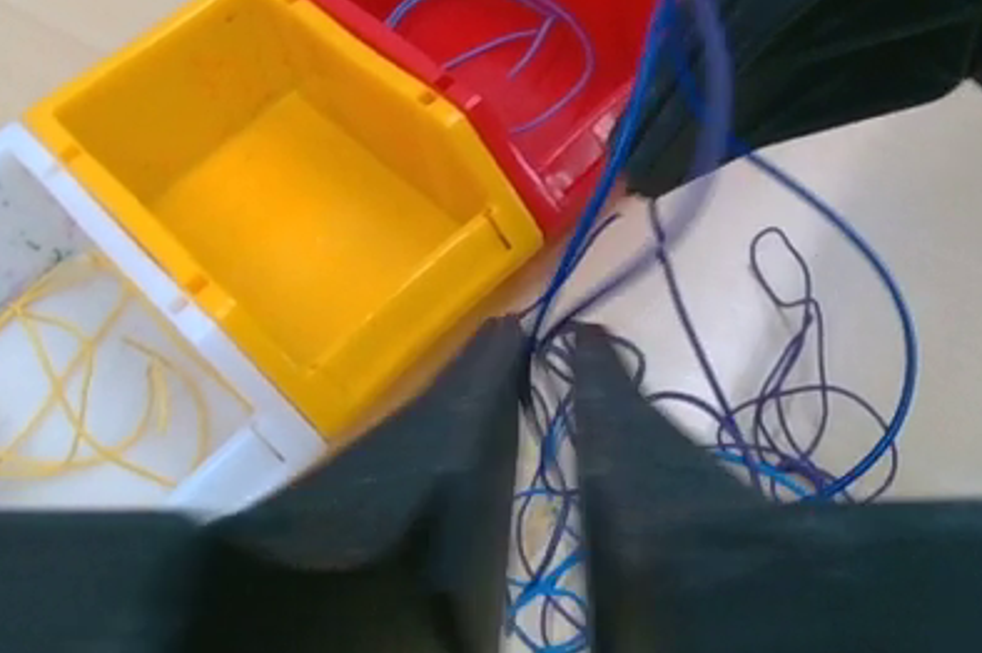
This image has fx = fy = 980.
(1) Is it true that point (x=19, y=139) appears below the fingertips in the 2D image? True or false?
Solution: False.
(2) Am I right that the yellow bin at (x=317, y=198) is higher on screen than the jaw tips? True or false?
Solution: True.
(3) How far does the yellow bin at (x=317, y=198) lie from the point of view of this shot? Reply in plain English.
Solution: Looks like 46.0 cm.
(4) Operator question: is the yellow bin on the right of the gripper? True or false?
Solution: False.
